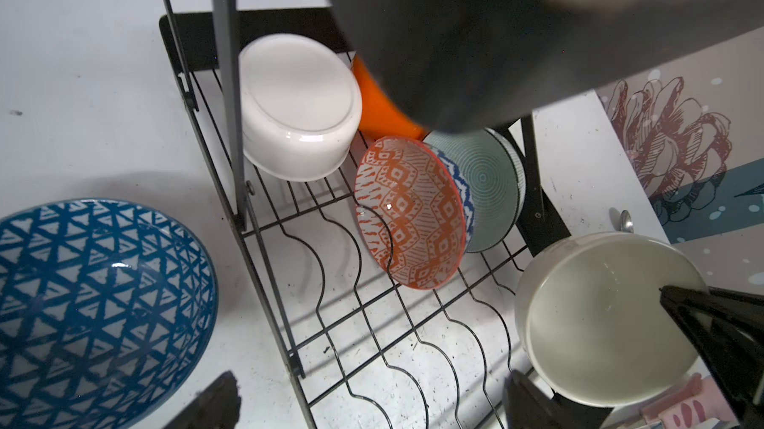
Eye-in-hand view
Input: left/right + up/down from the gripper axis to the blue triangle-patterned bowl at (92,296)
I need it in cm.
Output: left 17.5, then down 3.4
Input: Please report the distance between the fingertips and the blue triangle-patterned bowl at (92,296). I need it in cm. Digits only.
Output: 19.7
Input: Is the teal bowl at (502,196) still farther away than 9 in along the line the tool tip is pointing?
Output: no
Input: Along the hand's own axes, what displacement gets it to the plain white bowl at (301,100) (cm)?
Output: left 4.9, then up 6.6, then forward 17.3
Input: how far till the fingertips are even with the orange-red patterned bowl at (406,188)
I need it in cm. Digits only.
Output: 17.6
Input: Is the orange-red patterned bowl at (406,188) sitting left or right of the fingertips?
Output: right
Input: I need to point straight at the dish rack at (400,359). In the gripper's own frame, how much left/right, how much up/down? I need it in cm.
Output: right 3.1, then down 13.3
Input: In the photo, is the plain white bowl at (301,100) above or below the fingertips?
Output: above
